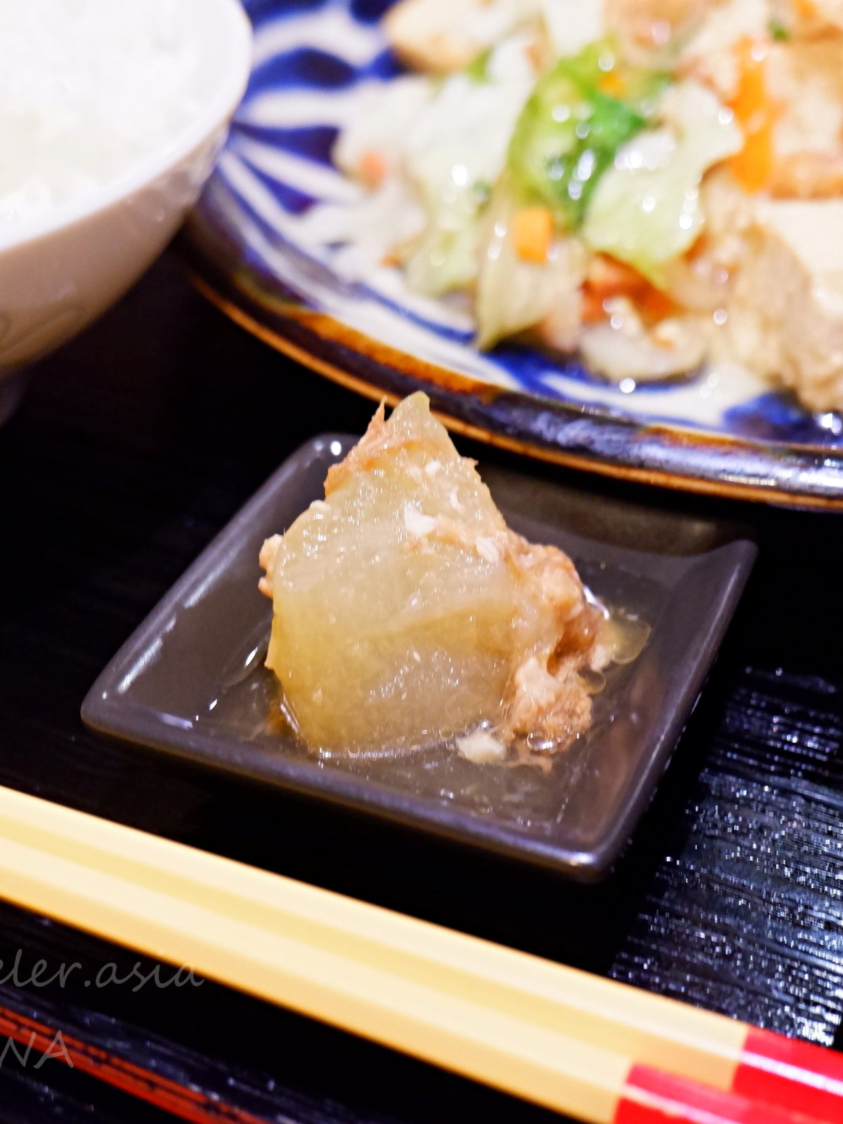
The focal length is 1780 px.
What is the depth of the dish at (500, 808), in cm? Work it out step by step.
Edges: (189, 564), (690, 713)
Real span ≈ 6.7 cm
Apparent span = √((690 − 189)² + (713 − 564)²) = 523 px
Depth = focal length × real span / apparent span = 1780 × 6.7 / 523 = 22.8 cm
